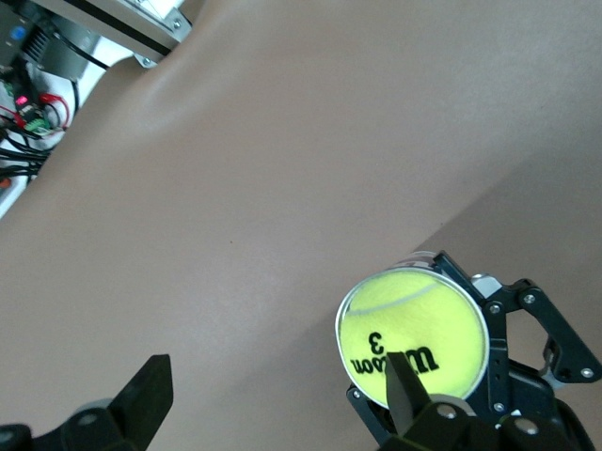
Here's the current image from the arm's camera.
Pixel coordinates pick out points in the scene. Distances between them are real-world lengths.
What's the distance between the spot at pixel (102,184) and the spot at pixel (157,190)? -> 8.8 cm
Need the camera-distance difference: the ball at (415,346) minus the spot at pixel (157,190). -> -28.0 cm
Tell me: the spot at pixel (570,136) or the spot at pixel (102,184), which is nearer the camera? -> The spot at pixel (570,136)
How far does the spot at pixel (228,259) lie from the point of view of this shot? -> 44.7 cm
